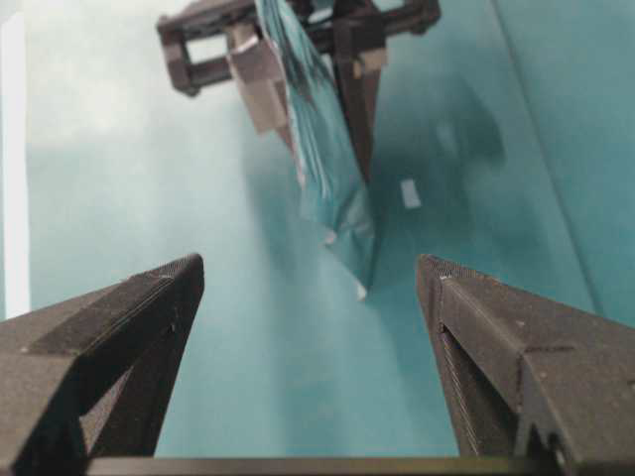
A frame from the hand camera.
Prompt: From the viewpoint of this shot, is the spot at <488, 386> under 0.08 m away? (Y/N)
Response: N

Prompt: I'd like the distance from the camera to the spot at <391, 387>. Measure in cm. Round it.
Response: Roughly 36 cm from the viewpoint.

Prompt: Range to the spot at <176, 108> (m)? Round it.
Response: Roughly 0.44 m.

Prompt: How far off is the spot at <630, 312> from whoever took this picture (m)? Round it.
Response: Approximately 0.36 m.

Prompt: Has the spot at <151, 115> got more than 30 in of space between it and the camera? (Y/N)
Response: N

